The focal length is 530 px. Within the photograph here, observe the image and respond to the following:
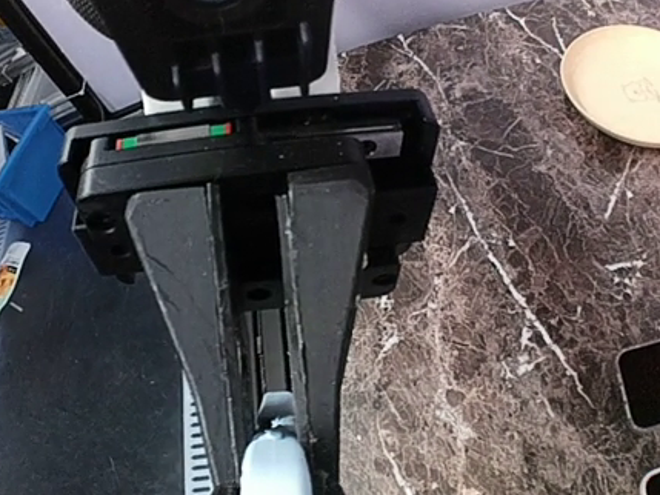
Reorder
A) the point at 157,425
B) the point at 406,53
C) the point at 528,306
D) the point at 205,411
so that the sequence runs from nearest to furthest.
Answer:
the point at 205,411
the point at 528,306
the point at 157,425
the point at 406,53

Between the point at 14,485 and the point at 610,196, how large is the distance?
71.8 centimetres

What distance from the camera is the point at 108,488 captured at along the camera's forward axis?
46.2cm

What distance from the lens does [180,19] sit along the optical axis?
75 mm

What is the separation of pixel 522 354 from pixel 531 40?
418 mm

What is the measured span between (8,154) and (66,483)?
50.2 centimetres

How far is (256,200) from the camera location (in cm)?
12.7

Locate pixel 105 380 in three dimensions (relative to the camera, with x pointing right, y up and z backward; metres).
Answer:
(-0.244, -0.148, -0.530)

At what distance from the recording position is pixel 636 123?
0.51 meters

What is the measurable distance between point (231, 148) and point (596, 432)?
0.40 m

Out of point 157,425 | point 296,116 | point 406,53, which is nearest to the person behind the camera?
point 296,116

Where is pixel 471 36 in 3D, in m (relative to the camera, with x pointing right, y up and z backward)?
(0.195, 0.282, -0.657)

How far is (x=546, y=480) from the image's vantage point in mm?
374

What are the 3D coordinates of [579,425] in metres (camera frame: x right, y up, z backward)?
(0.208, -0.146, -0.389)

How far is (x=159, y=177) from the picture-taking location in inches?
4.64

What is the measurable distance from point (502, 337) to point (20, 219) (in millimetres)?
671

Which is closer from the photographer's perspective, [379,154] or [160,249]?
[160,249]

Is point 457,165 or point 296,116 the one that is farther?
point 457,165

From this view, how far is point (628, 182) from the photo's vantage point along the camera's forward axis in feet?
1.59

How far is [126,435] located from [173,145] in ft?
1.50

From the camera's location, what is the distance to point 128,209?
0.11 metres

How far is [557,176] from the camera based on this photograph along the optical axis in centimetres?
51.4

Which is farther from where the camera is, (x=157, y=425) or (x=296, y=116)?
(x=157, y=425)
